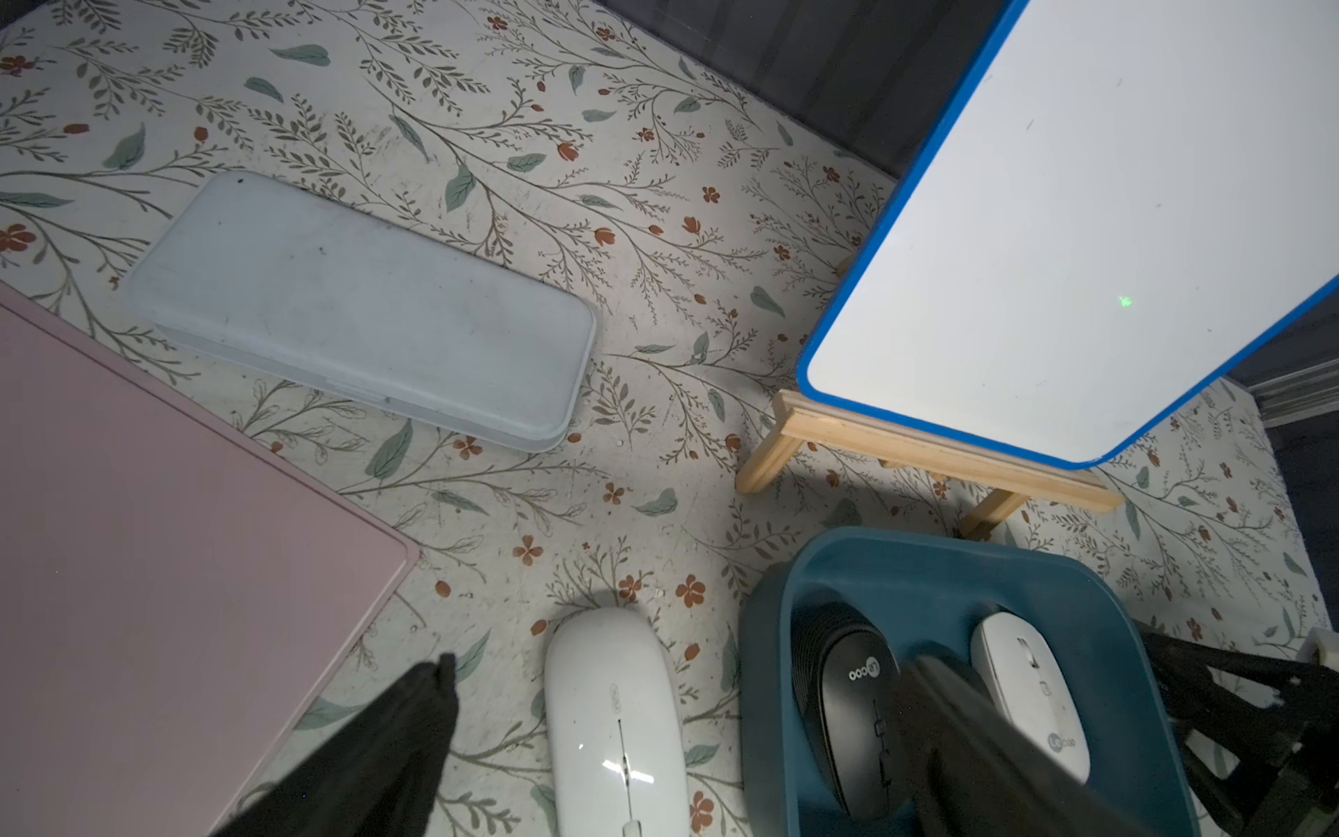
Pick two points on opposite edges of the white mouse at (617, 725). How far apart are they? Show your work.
Actual size ≈ 5.9 cm
Opposite edges: (547, 733), (680, 718)
Apparent size = sqrt((680 - 547)^2 + (733 - 718)^2) = 134 px
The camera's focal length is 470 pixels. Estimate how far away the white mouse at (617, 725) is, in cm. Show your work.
Depth = focal length * actual size / apparent size = 470 * 5.9 / 134 = 20.7 cm
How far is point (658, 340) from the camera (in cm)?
32.2
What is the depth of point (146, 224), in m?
0.243
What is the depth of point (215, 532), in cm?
20.6
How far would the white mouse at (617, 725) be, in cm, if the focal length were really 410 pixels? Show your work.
Depth = focal length * actual size / apparent size = 410 * 5.9 / 134 = 18.1 cm
